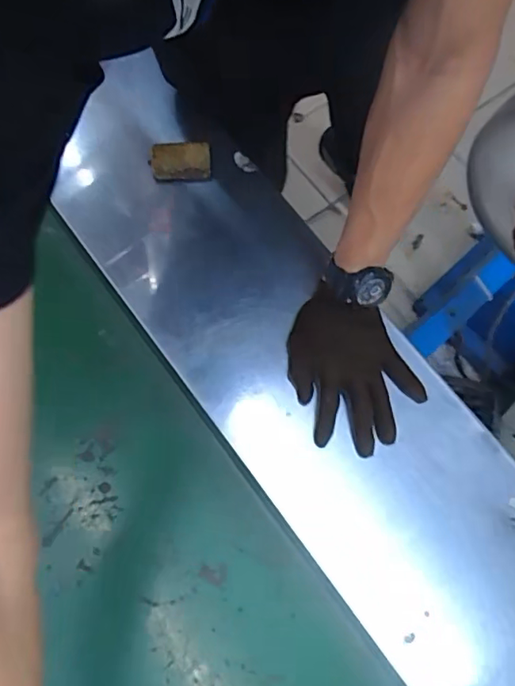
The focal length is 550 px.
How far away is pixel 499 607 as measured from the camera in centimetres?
52.6

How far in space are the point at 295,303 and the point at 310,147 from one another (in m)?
0.916

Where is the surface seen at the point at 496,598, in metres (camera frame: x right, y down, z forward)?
(0.231, 0.247, 0.528)

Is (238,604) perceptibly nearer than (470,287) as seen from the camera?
Yes

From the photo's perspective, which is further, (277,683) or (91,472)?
(91,472)

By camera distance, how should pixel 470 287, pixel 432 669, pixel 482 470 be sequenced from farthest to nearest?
pixel 470 287 → pixel 482 470 → pixel 432 669

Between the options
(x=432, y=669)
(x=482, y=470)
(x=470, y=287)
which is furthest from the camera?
(x=470, y=287)

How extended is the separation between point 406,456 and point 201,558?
23.5 cm

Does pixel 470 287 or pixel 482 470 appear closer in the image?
pixel 482 470

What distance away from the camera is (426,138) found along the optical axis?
16.32 inches

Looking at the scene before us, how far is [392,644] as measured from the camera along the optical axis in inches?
20.18

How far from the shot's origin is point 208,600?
0.540 metres

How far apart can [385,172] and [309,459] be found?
29.1cm

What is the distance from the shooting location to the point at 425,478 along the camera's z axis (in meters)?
0.562

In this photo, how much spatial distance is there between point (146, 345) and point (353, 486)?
0.905 ft

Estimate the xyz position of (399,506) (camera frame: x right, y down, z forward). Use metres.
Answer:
(0.144, 0.166, 0.554)

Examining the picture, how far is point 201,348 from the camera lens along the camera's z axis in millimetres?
585

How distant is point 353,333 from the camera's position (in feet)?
1.876

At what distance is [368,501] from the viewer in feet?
1.823

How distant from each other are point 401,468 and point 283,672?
0.227m

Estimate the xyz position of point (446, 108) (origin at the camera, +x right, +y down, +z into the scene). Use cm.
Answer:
(13.7, -17.0, 39.5)

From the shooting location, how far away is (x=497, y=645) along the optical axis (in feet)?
1.688

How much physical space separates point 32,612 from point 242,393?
12.31 inches
